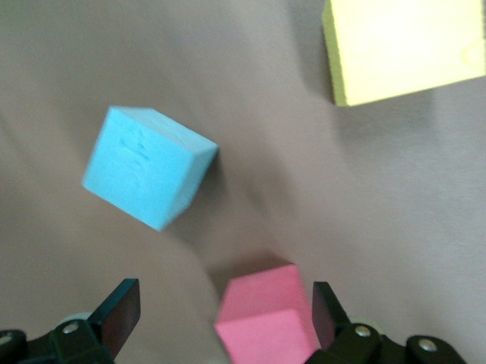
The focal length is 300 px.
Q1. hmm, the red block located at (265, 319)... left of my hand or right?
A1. right

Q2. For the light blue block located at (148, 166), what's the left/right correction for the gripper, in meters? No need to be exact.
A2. left by 0.05 meters

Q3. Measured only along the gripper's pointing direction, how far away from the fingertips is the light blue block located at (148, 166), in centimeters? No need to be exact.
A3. 3 centimeters

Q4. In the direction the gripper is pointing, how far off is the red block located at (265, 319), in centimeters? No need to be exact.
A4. 3 centimeters

